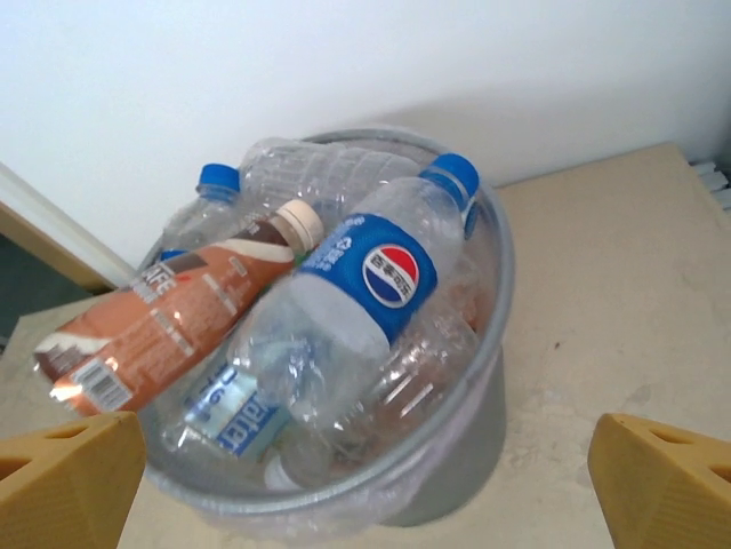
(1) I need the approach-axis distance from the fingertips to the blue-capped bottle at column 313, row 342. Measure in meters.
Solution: 0.082 m
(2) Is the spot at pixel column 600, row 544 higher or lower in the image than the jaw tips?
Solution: lower
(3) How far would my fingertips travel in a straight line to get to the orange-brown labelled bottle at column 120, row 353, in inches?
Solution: 6.7 in
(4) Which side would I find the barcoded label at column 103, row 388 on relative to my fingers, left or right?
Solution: left
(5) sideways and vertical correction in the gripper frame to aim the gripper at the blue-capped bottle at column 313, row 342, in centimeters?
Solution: left by 2.2 cm, then down by 3.5 cm
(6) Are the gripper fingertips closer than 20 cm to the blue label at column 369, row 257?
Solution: yep
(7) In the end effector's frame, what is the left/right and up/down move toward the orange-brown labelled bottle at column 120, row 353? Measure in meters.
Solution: left by 0.119 m, then down by 0.060 m
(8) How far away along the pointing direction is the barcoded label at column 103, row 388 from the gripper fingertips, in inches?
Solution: 3.7 in
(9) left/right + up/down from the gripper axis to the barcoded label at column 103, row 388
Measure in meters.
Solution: left by 0.125 m, then down by 0.072 m
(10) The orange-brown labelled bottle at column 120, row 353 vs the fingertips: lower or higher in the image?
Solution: higher
